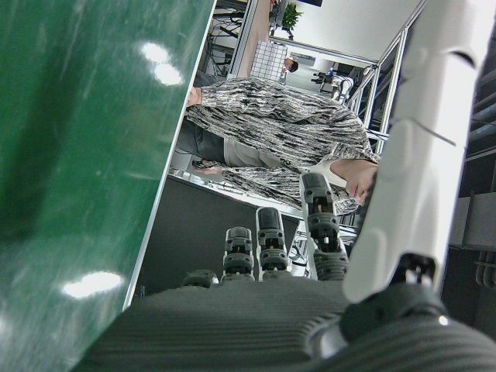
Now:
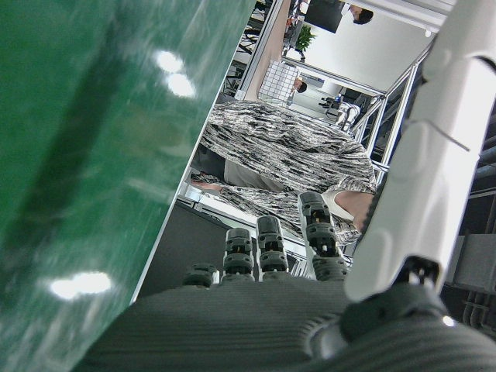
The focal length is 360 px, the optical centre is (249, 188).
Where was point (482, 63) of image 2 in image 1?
moved
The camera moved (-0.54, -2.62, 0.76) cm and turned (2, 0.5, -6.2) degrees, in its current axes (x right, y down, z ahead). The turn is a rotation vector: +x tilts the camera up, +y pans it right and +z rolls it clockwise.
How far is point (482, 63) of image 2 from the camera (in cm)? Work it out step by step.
Same point in image 1: it moved, so can't triangulate
Depth by eye ≈ 7.3 cm
